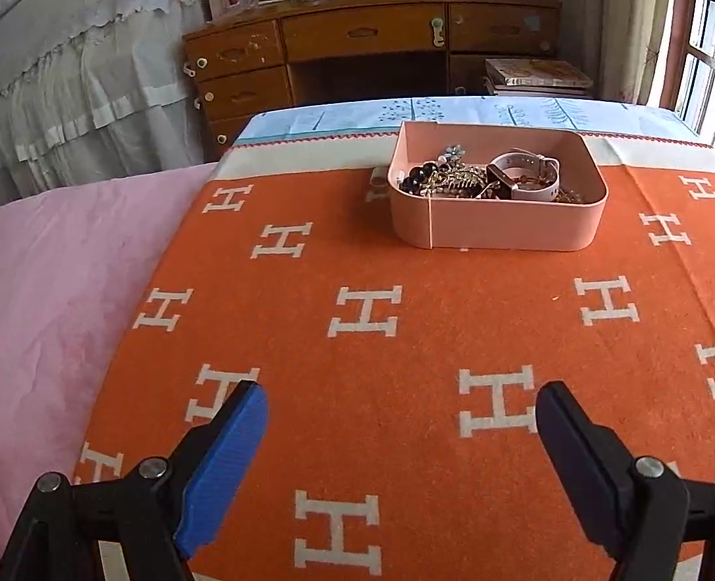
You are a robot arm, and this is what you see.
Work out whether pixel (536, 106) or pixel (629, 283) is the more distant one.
Pixel (536, 106).
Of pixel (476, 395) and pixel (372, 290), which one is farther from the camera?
Pixel (372, 290).
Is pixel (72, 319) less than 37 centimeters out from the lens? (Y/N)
N.
